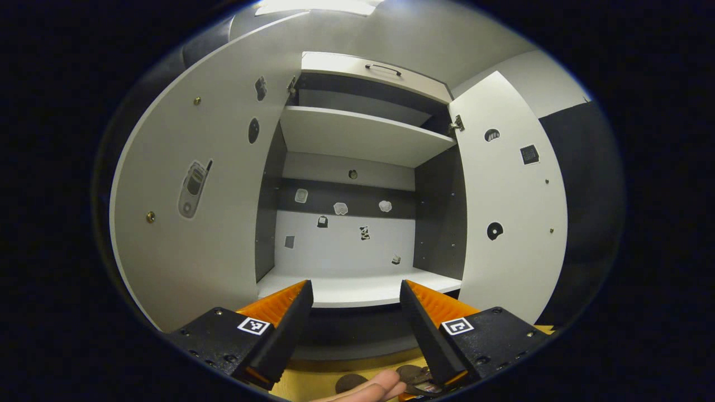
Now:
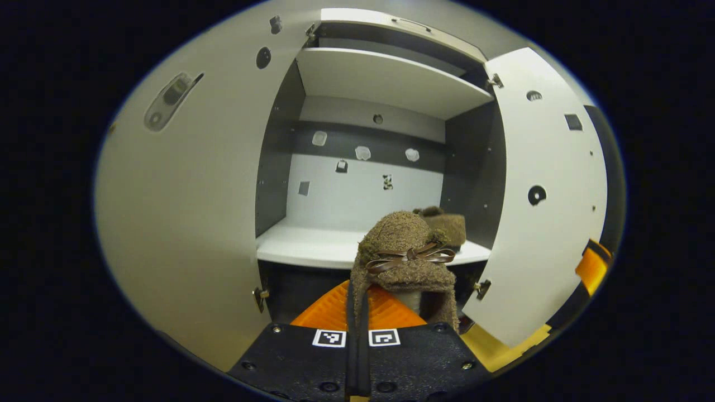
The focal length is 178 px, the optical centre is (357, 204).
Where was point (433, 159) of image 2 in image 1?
[405, 208]
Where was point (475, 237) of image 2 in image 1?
[447, 272]
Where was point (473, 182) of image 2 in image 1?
[441, 225]
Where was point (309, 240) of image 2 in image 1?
hidden
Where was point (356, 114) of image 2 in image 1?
[332, 171]
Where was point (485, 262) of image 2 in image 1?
[458, 291]
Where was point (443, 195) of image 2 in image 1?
[417, 239]
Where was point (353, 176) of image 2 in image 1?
[333, 230]
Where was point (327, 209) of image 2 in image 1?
[311, 258]
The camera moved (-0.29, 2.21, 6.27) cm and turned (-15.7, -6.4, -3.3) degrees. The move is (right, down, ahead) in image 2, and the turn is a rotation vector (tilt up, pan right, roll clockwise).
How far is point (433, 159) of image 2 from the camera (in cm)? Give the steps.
In image 1: (405, 208)
Lens distortion: too large to triangulate
Depth by eye ≈ 53.0 cm
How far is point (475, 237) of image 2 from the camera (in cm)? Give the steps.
In image 1: (447, 272)
Lens distortion: too large to triangulate
Depth by eye ≈ 37.2 cm
